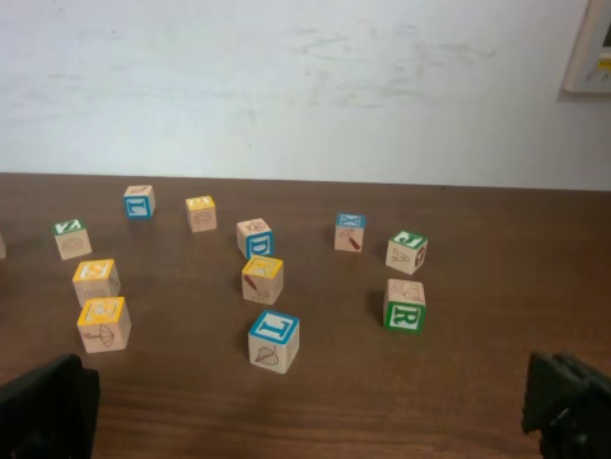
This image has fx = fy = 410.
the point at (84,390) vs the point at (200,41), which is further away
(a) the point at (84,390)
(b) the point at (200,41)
(b)

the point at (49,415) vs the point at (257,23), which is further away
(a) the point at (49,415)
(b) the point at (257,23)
(b)

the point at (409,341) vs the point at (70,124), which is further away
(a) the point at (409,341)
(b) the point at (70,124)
(b)

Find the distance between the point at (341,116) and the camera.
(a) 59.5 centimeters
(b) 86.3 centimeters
(a)

